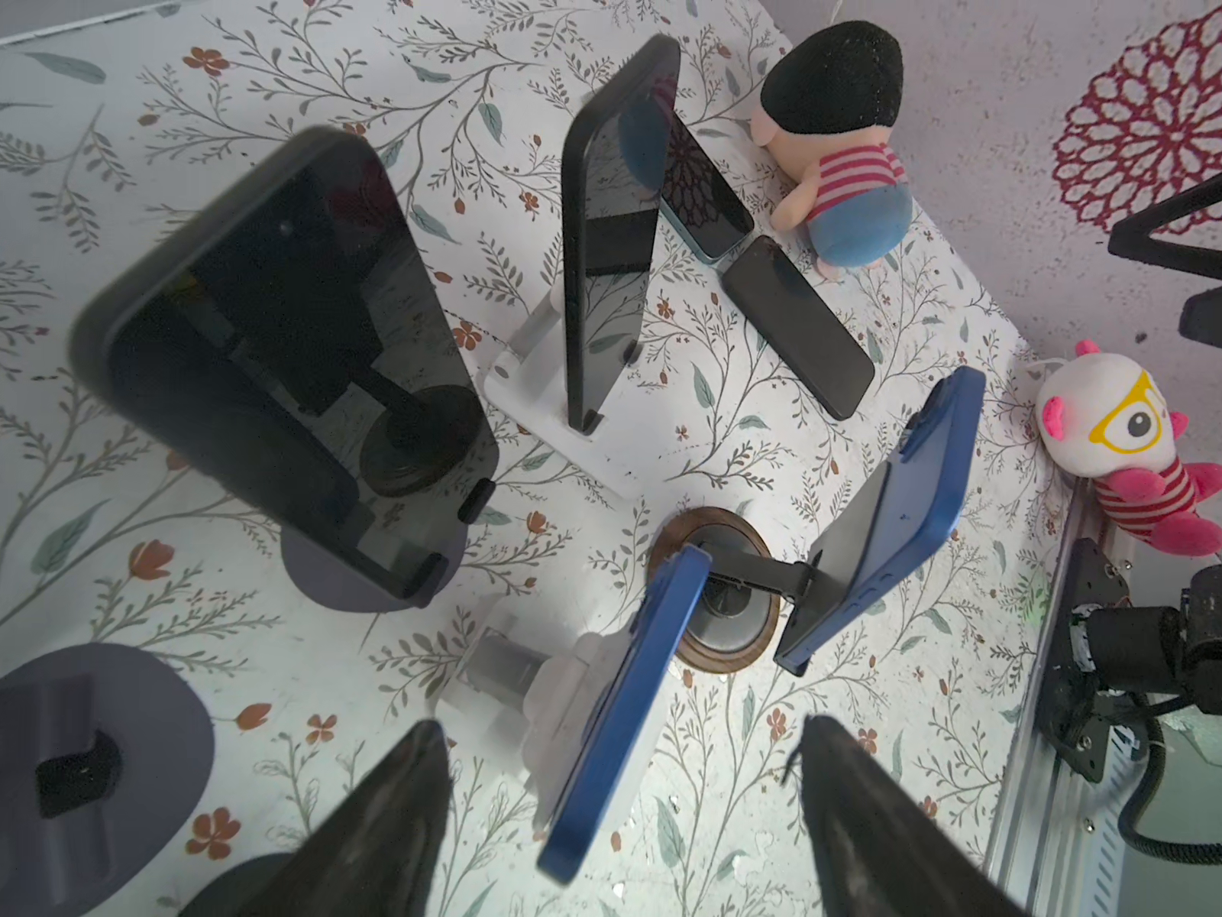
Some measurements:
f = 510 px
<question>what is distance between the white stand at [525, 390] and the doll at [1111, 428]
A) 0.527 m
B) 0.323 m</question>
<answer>A) 0.527 m</answer>
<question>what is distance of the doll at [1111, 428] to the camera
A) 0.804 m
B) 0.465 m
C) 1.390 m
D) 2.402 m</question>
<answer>B) 0.465 m</answer>
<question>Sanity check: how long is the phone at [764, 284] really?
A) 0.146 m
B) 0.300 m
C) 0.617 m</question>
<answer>A) 0.146 m</answer>
